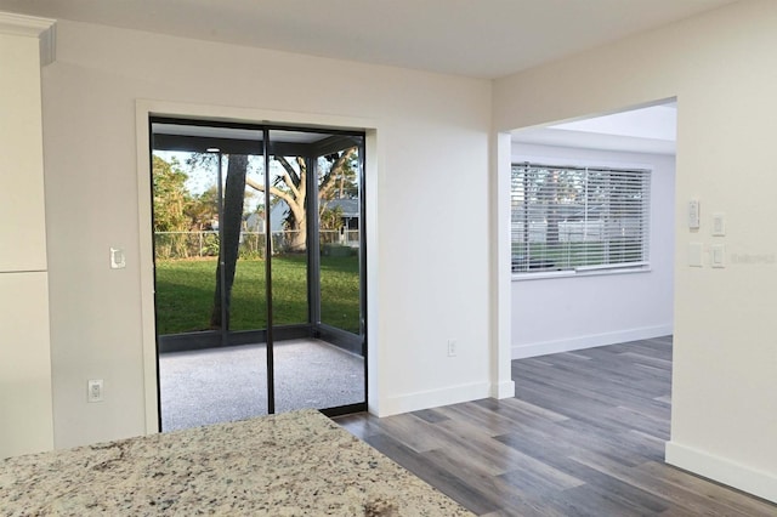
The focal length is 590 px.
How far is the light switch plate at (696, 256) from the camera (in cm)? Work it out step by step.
Endpoints: (695, 242), (695, 267)
Real size ~ 13.8 cm
Size in pixels = 267 - 242 = 25 px
Distance = focal length * real size / size in pixels = 590 * 13.8 / 25 = 325.7 cm
